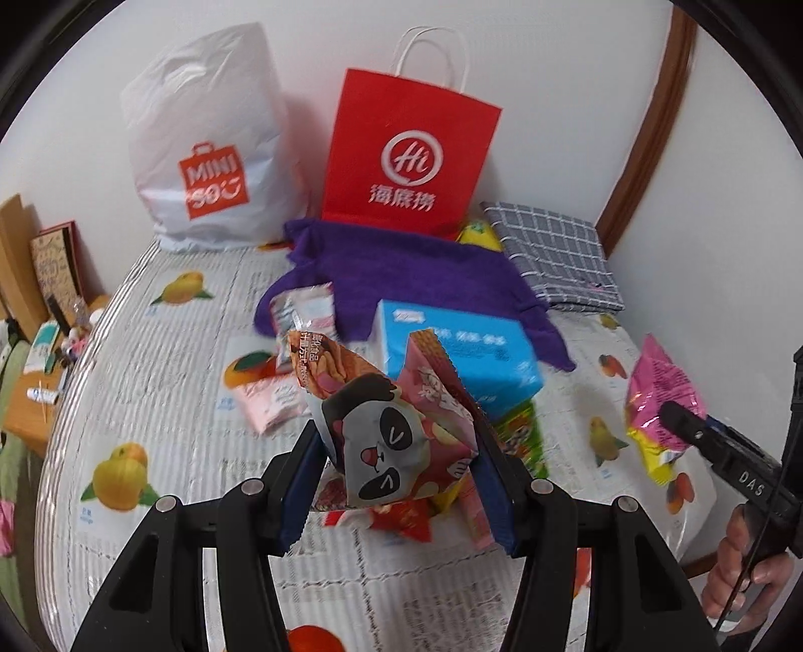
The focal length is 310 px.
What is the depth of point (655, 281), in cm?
53.5
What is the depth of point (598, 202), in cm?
59.6
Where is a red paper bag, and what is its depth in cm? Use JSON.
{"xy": [411, 143], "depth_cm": 35.5}
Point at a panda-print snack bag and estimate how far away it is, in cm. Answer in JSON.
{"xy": [400, 440], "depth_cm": 9.3}
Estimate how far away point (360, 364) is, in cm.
10.2
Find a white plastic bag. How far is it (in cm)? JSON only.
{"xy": [219, 179], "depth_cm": 30.5}
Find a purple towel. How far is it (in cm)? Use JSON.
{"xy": [369, 266], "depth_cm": 42.4}
